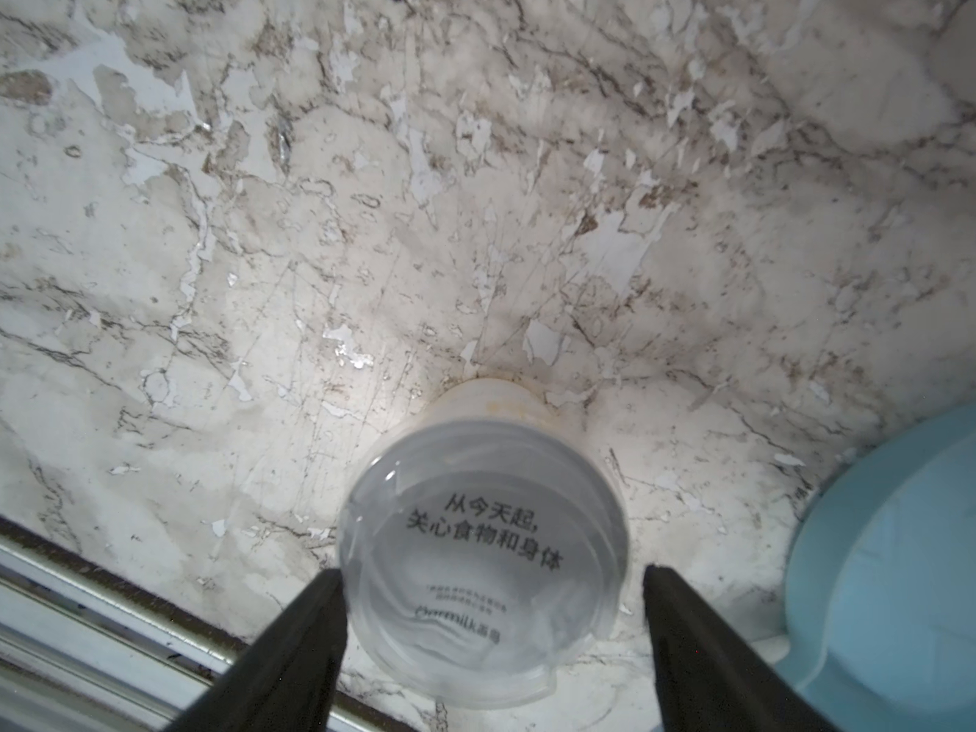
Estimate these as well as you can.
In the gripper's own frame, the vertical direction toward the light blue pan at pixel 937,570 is down.
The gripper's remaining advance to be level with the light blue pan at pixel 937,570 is 4.9 cm.
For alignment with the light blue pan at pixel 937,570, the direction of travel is right.
